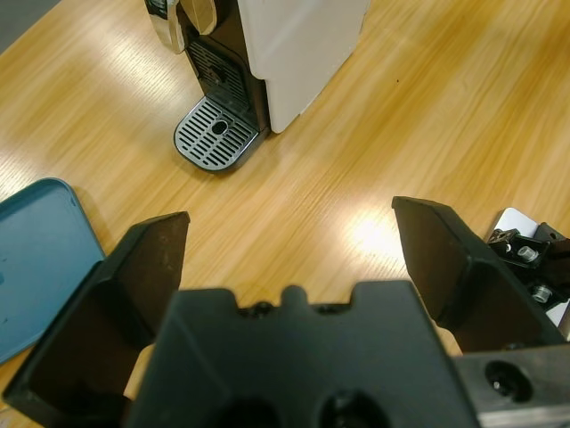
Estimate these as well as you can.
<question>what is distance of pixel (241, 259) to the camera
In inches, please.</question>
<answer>Somewhere near 11.9 inches.</answer>
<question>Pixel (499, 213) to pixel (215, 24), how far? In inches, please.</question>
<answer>Approximately 13.8 inches.</answer>
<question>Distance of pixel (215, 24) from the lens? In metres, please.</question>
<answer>Pixel (215, 24) sits about 0.184 metres away.</answer>
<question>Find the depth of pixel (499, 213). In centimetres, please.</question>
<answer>Around 31.5 centimetres.</answer>
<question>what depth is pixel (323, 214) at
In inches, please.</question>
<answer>Approximately 12.4 inches.</answer>
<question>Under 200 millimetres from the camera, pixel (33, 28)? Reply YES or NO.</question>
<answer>NO</answer>
